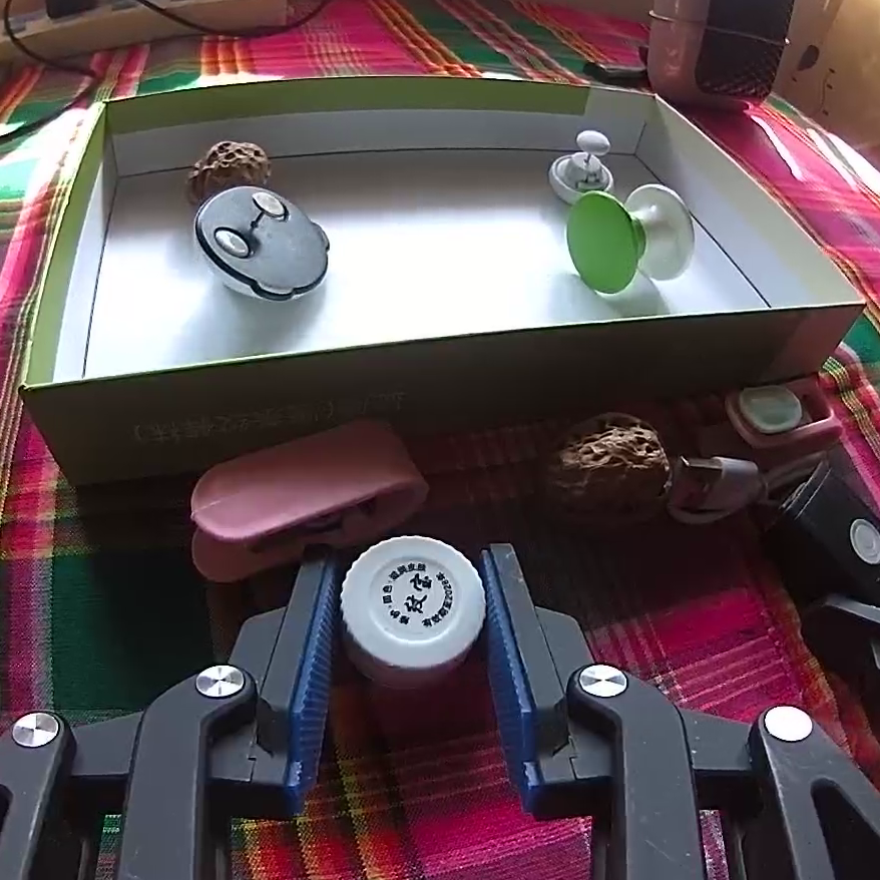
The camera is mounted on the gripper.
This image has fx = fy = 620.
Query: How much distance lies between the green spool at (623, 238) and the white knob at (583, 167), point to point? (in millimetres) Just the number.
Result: 56
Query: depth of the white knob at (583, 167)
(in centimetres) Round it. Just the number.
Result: 22
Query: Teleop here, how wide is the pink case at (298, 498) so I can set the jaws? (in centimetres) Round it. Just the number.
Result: 2
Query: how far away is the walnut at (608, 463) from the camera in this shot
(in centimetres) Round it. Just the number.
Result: 12
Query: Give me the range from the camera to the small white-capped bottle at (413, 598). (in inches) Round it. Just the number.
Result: 4
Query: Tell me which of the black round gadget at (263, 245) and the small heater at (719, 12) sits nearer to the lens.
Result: black round gadget
